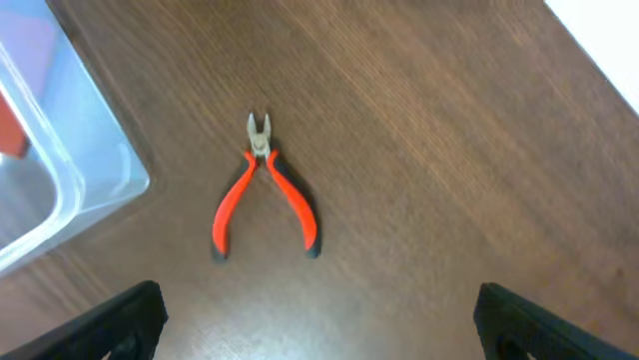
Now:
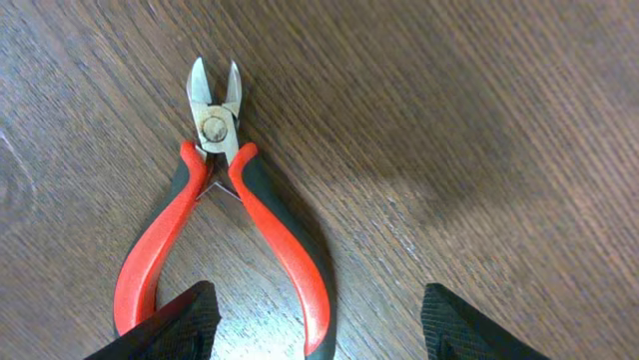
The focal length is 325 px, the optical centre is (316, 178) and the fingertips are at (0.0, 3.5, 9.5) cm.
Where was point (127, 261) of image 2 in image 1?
[220, 206]
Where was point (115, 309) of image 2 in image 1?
[213, 231]
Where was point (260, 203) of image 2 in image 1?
[281, 176]
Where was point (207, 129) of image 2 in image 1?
[256, 144]
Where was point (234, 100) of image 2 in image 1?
[267, 131]
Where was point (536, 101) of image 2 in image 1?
[407, 124]
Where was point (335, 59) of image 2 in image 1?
[312, 110]
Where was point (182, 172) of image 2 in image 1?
[244, 164]
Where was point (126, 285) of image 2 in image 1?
[219, 218]
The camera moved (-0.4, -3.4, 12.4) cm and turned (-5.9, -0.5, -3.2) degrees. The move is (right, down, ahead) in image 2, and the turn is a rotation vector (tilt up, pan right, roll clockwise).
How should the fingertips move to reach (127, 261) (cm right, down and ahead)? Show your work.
Same point in image 1: (220, 206)
Lens distortion: small
With the camera's turn undone = (220, 206) rotated by (5.9, 0.5, 3.2) degrees = (223, 167)
Shift in x = 223 − 127 = 96 px
Pixels from centre = 223 − 316 = -93 px
Depth = (focal length × move right − pixels from centre × move ahead) / shift = (325 × (-0.4) − (-93) × 12.4) / 96 = (-130 − (-1153.2)) / 96 = 1023.2 / 96 = 10.7 cm
Right of the camera = (x − centre x) × depth / focal length = (127 − 316) × 10.7 / 325 = -6.2 cm
Down from the camera = (y − centre y) × depth / focal length = (261 − 178) × 10.7 / 325 = 2.7 cm
Offset = (right, down, depth) − fingertips = (-6.2, 2.7, 10.7) − (0.0, 3.5, 9.5) = (-6.2, -0.8, 1.2) cm
Is that point where the fingertips would close? no
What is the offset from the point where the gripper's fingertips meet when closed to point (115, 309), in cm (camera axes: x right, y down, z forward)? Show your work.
Same point in image 1: (213, 231)
Lens distortion: small
With the camera's turn undone = (213, 231) rotated by (5.9, 0.5, 3.2) degrees = (215, 191)
Shift in y = 191 − 309 = -118 px
Pixels from centre = 191 − 178 = 13 px
Depth = (focal length × move down − pixels from centre × move ahead) / shift = (325 × (-3.4) − 13 × 12.4) / (-118) = (-1105 − 161.2) / (-118) = -1266.2 / (-118) = 10.7 cm
Right of the camera = (x − centre x) × depth / focal length = (115 − 316) × 10.7 / 325 = -6.6 cm
Down from the camera = (y − centre y) × depth / focal length = (309 − 178) × 10.7 / 325 = 4.3 cm
Offset = (right, down, depth) − fingertips = (-6.6, 4.3, 10.7) − (0.0, 3.5, 9.5) = (-6.6, 0.8, 1.2) cm
Is that point where the fingertips would close? no
